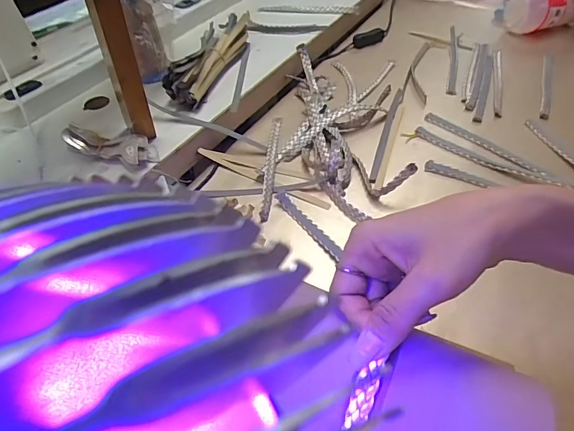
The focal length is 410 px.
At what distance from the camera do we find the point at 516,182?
474 millimetres

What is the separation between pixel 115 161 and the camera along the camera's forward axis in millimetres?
478

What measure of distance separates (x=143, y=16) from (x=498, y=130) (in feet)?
1.611

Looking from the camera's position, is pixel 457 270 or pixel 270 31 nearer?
pixel 457 270

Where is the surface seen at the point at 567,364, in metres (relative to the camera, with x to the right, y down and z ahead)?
(0.230, 0.122, 0.337)

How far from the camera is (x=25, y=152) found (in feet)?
1.647

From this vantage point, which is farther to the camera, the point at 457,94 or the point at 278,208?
the point at 457,94

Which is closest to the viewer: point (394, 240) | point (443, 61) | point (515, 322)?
point (394, 240)

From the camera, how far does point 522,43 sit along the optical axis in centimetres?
70.8

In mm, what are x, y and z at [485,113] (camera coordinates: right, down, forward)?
(275, -141, 570)

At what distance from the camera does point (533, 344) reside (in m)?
0.348

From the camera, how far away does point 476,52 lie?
681 millimetres

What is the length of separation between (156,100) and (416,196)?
0.374m

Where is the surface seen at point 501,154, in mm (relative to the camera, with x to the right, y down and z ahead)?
(264, -76, 507)

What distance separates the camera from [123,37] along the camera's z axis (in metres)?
0.410

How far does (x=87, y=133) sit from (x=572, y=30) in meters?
0.811

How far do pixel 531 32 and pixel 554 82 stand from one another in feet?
0.535

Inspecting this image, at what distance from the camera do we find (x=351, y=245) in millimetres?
247

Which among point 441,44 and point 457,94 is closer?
point 457,94

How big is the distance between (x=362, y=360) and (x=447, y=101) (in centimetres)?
48.7

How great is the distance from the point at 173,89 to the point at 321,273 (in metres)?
0.313

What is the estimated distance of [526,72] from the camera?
0.677 m

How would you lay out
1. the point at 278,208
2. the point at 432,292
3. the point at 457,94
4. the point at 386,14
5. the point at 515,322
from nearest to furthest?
the point at 432,292 < the point at 515,322 < the point at 278,208 < the point at 457,94 < the point at 386,14
